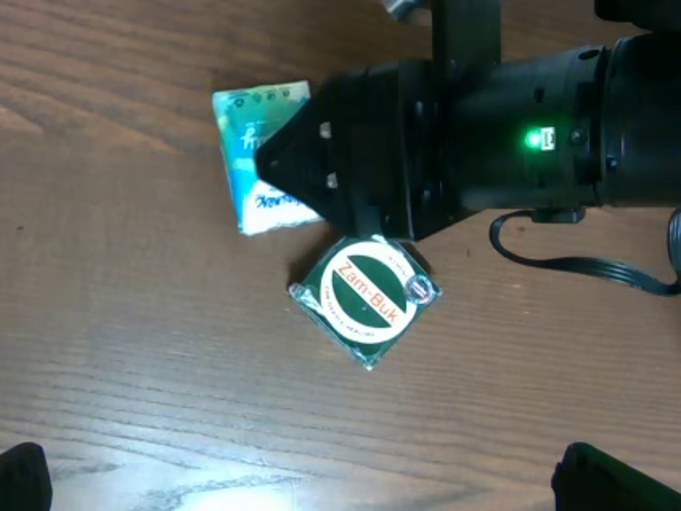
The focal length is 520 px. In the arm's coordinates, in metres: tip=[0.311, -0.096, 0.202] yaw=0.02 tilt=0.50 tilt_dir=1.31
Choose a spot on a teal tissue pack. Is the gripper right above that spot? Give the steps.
Teal tissue pack: pixel (254, 111)
Spot straight below the gripper: (244, 355)
Gap right in the image: about 0.002 m
Gap up in the image: about 0.131 m
Image right, in the arm's axes = (cos(yaw), sin(yaw)) = (cos(0.02), sin(0.02)) = (1.000, 0.020)
Image up, in the arm's axes = (-sin(yaw), cos(yaw)) = (-0.020, 1.000)
Move = gap right * image right + gap up * image up = 0.002 * (1.000, 0.020) + 0.131 * (-0.020, 1.000) = (-0.001, 0.131) m
Target = tip + move = (0.311, -0.096) + (-0.001, 0.131) = (0.310, 0.035) m
Distance to move = sqrt((-0.001)^2 + 0.131^2) = 0.131 m
Lined up (within 0.02 m)? 0.131 >= 0.02, so no
